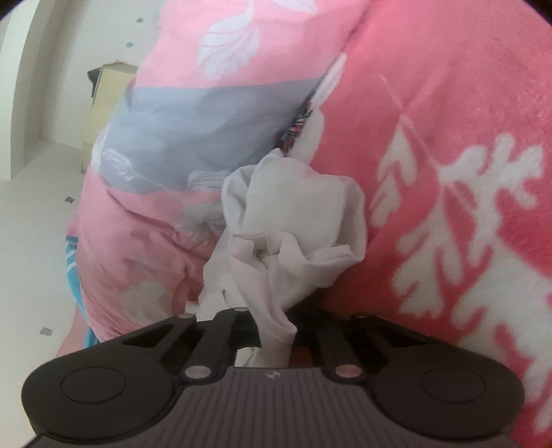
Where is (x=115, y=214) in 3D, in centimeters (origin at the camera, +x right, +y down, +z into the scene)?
(-20.2, -3.0, 28.7)

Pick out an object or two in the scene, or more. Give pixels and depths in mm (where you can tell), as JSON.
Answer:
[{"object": "cloth", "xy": [293, 234]}, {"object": "cream cabinet", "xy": [106, 90], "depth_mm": 1514}]

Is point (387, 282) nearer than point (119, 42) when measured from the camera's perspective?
Yes

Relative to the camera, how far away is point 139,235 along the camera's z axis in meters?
0.316

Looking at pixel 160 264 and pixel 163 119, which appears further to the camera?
pixel 160 264

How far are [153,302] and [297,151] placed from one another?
33.7 centimetres

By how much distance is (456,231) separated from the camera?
0.224ft

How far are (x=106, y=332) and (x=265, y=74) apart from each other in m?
0.510

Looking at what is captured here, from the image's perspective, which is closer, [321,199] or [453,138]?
[453,138]

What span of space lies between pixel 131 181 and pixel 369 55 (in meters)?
0.267

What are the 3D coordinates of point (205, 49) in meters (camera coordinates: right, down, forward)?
(-0.057, -0.156, 0.167)

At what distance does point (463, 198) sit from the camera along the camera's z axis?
2.68 inches

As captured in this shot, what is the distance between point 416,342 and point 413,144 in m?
0.082

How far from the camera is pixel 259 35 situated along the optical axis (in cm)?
16.1

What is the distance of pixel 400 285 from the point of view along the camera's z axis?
0.285ft

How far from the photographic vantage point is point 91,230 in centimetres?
31.0

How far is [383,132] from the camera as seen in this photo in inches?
4.78

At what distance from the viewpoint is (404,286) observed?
85mm
